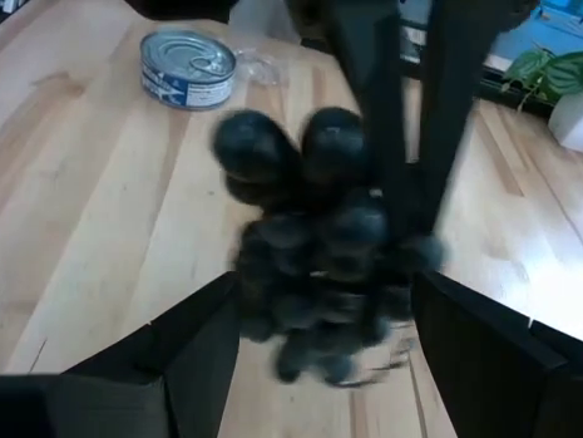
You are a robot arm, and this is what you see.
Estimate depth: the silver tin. About 0.361 meters.
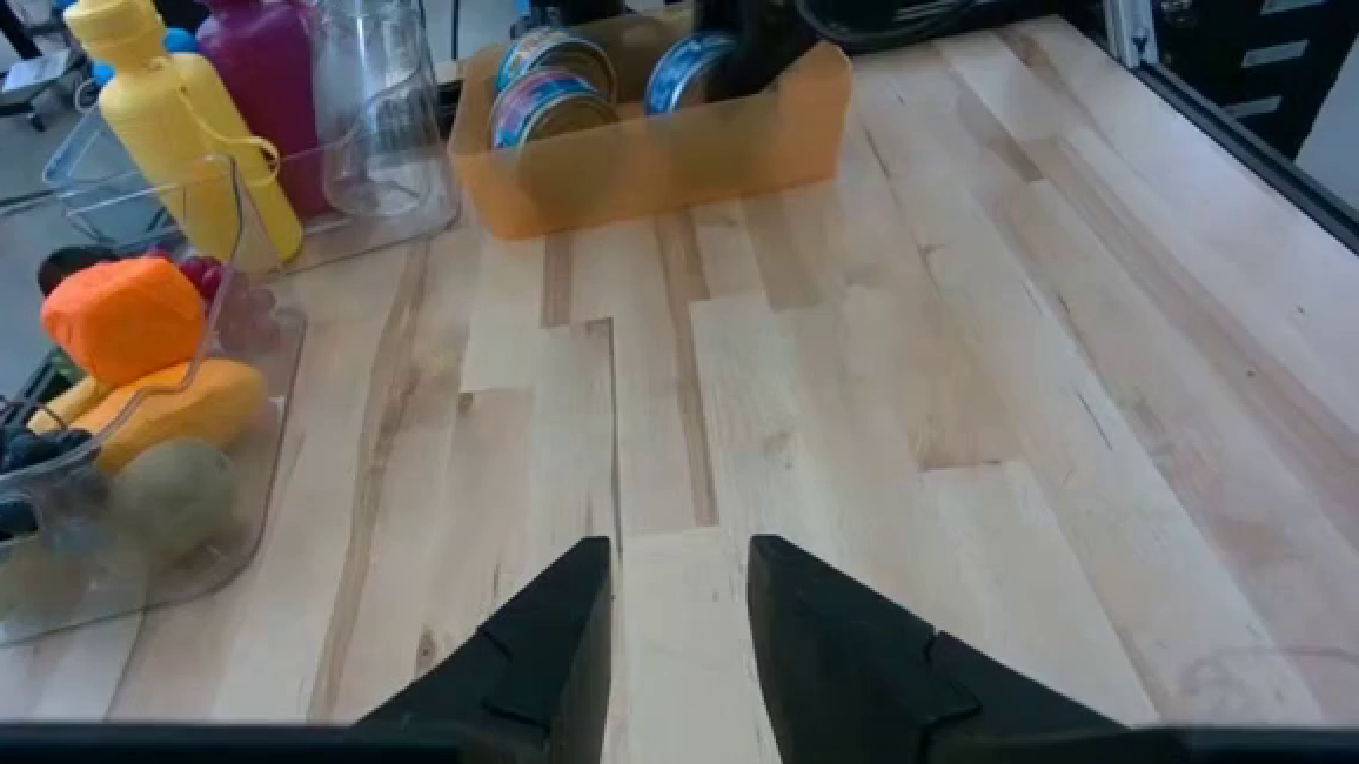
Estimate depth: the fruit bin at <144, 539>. About 0.337 meters.
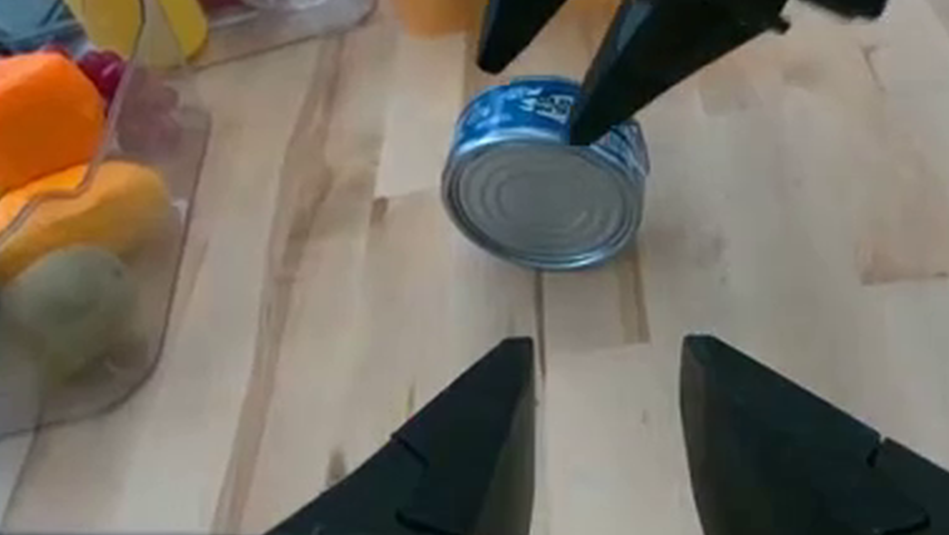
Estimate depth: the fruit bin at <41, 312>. About 0.334 meters.
